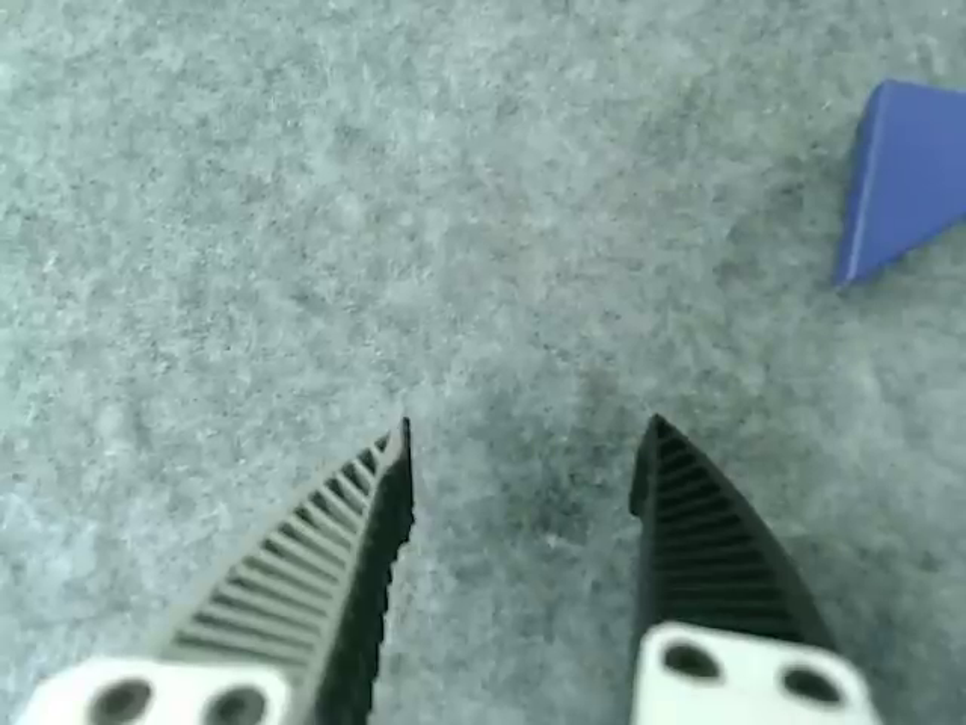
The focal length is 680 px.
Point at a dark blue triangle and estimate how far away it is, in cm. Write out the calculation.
Location: (898, 172)
Edges: (897, 256), (923, 84)
Size in pixels = sqrt((923 - 897)**2 + (256 - 84)**2) = 174 px
Actual size ~ 4.0 cm
Depth = focal length * actual size / size in pixels = 680 * 4.0 / 174 = 15.6 cm
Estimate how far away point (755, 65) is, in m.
0.164
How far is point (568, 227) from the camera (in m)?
0.161
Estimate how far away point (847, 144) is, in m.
0.157
